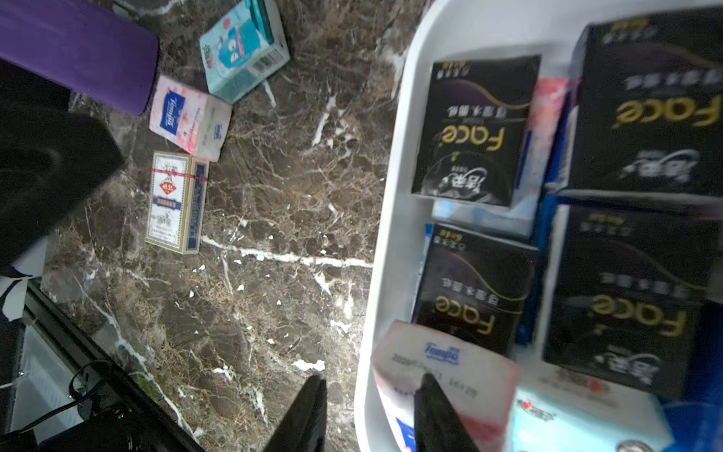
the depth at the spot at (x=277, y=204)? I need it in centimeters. 23.9 centimeters
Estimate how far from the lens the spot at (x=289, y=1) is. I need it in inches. 9.3 inches
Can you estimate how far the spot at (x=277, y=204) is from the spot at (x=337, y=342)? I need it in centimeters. 11.9 centimeters
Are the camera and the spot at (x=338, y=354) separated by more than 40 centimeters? No
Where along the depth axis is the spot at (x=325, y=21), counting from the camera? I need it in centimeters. 22.3 centimeters
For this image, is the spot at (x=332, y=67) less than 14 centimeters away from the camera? No
